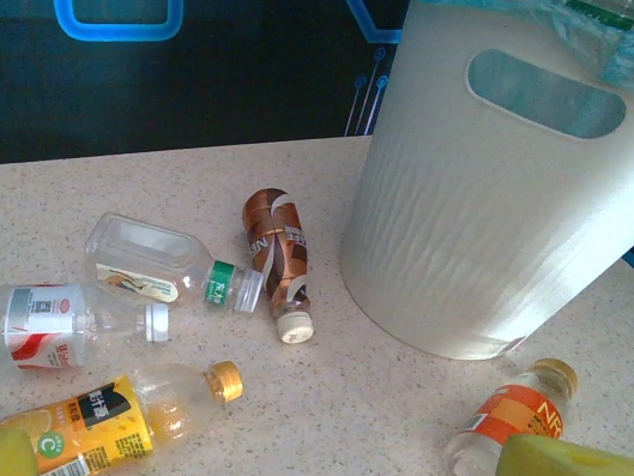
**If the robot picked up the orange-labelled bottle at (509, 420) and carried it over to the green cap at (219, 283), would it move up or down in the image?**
up

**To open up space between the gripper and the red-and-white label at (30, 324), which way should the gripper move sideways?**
right

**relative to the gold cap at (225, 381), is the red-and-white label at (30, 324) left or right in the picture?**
left

